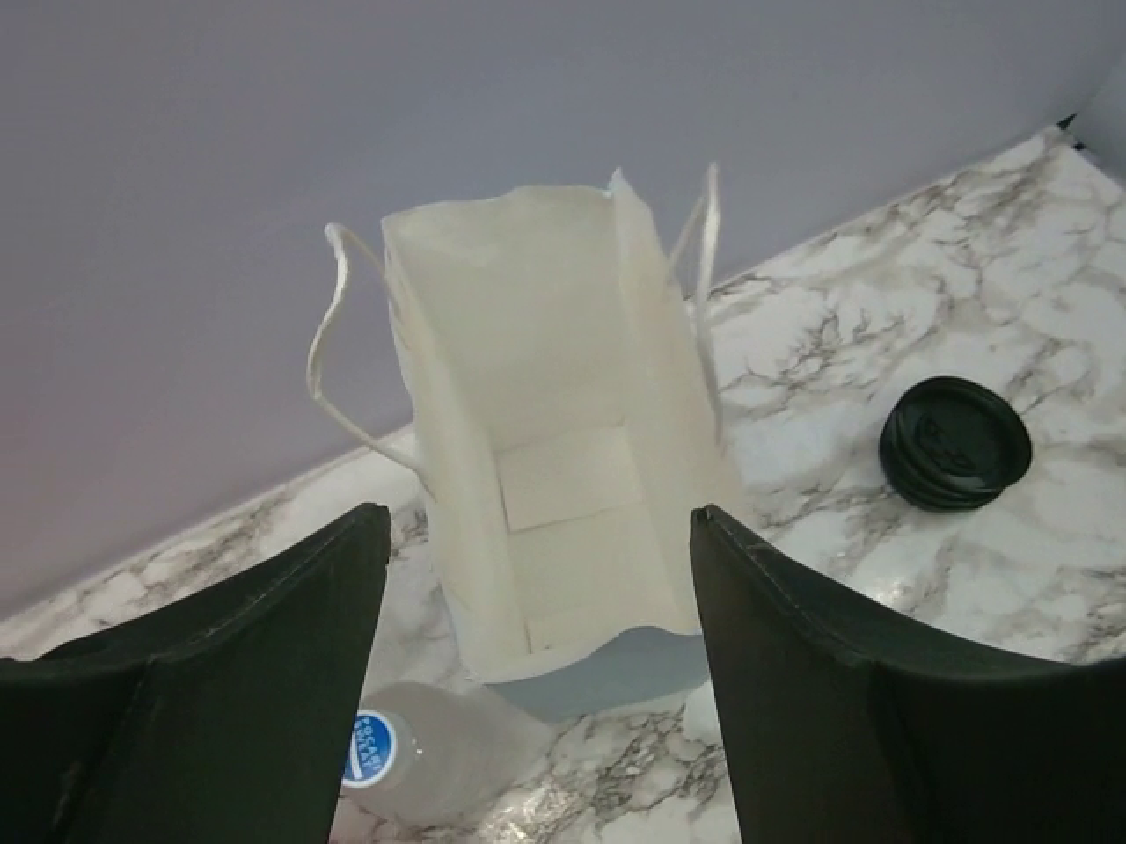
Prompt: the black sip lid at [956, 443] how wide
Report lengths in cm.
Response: 9.9

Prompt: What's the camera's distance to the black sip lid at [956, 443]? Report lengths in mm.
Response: 488

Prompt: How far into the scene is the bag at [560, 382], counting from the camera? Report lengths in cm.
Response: 48.4

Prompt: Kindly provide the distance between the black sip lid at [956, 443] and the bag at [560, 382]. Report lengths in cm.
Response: 28.5

